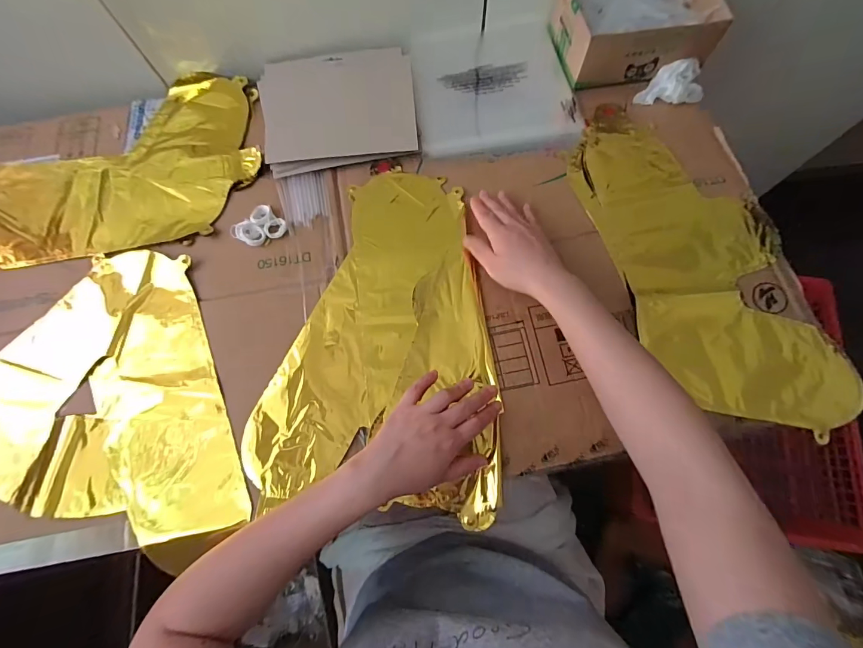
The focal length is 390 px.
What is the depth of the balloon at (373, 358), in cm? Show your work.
Endpoints: (402, 172), (405, 505)
Actual size: about 37.9 cm
Size in the image = sqrt((405 - 402)^2 + (505 - 172)^2) = 333 px
Depth = focal length * actual size / size in the image = 390 * 37.9 / 333 = 44.4 cm
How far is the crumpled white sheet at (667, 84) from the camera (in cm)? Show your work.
Endpoints: (632, 99), (703, 92)
Actual size: about 9.3 cm
Size in the image = sqrt((703 - 632)^2 + (99 - 92)^2) = 71 px
Depth = focal length * actual size / size in the image = 390 * 9.3 / 71 = 51.1 cm
